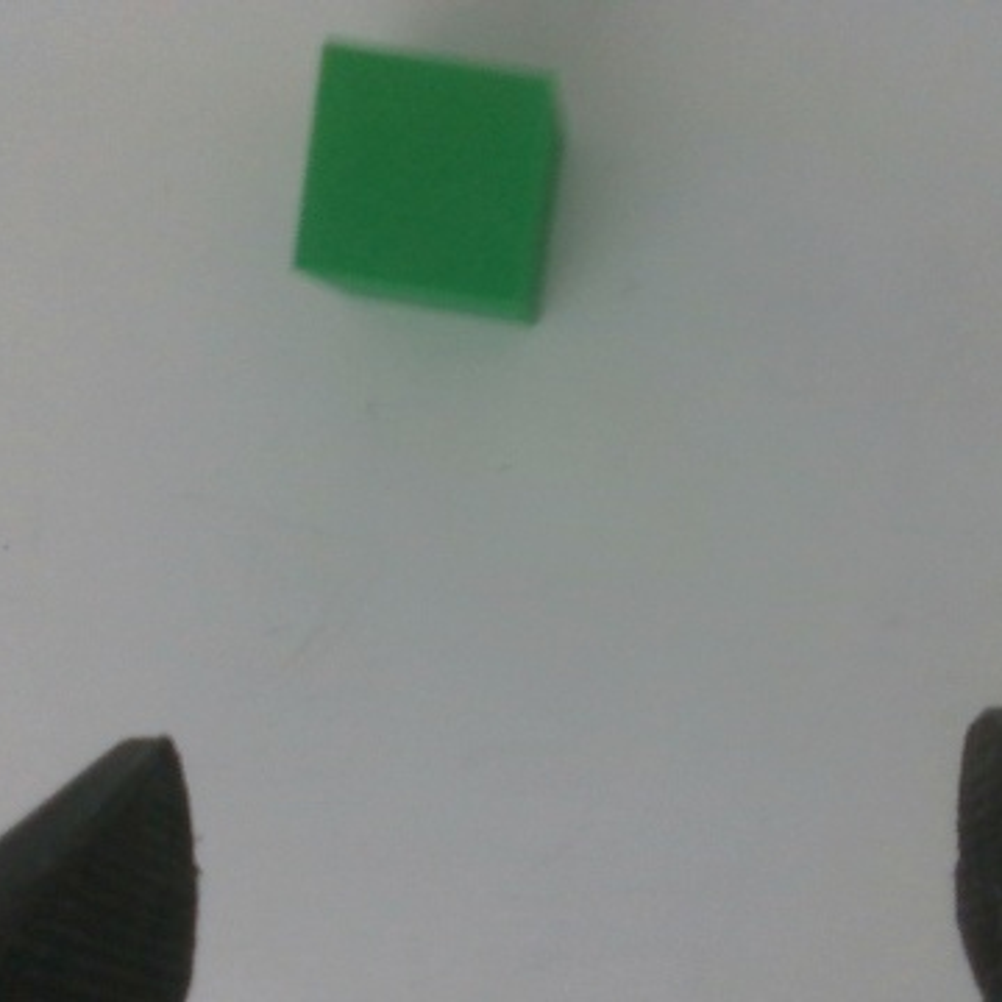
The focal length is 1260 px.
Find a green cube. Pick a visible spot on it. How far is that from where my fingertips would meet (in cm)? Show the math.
Where the fingertips would meet: pixel (598, 810), depth ~ 11.9 cm
Green cube: pixel (430, 176), depth ~ 26.4 cm
Ahead = object depth - fingertip depth = 26.4 - 11.9 = 14.5 cm
Right of the fingertips ~ -3.1 cm
Down from the fingertips ~ -9.8 cm
Straight-line distance = sqrt(ahead**2 + right**2 + down**2) = sqrt(14.5**2 + (-3.1)**2 + (-9.8)**2) = 17.8 cm
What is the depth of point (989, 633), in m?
0.307
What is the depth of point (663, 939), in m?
0.317
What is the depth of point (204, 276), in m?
0.322
